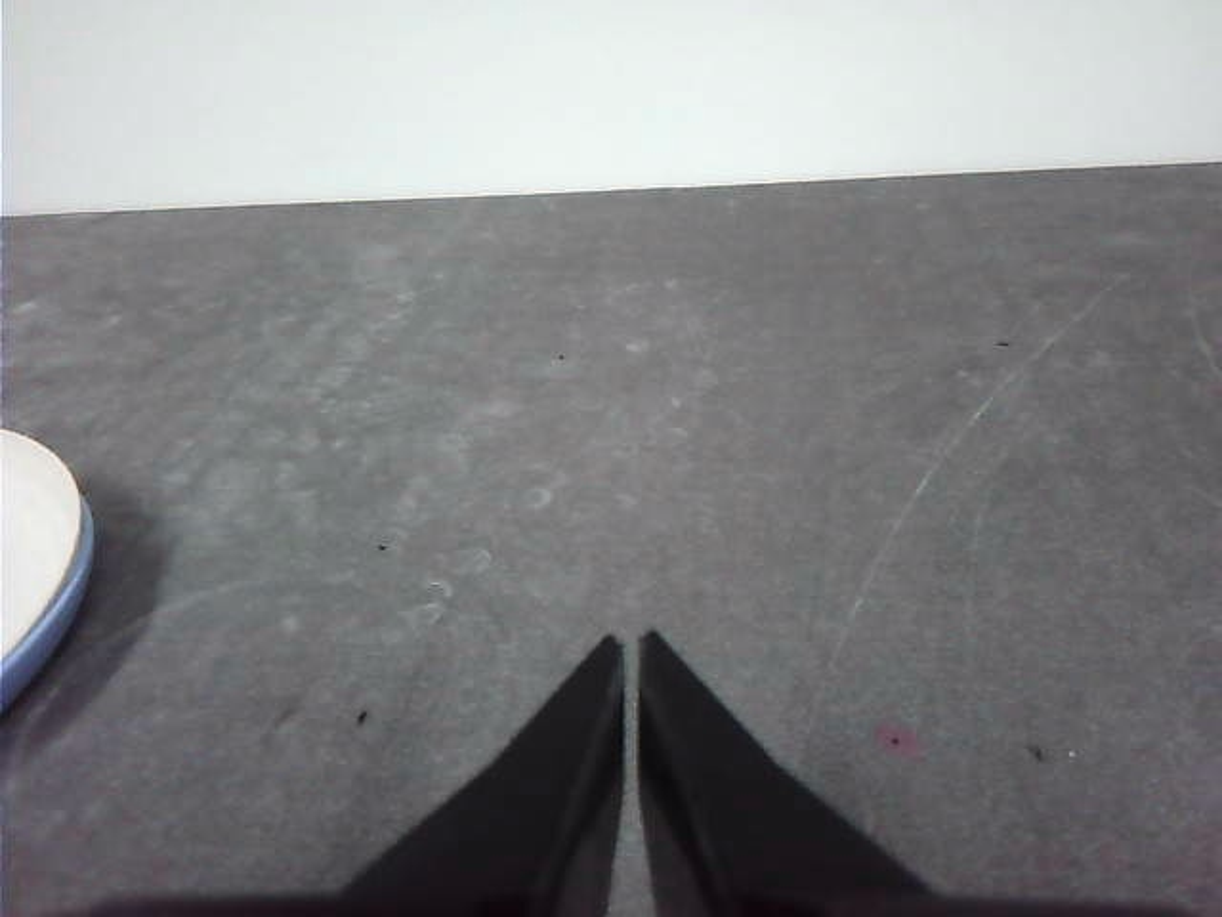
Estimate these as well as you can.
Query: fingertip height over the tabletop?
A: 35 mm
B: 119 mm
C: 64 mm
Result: B
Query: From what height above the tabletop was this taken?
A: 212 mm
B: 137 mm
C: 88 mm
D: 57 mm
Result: A
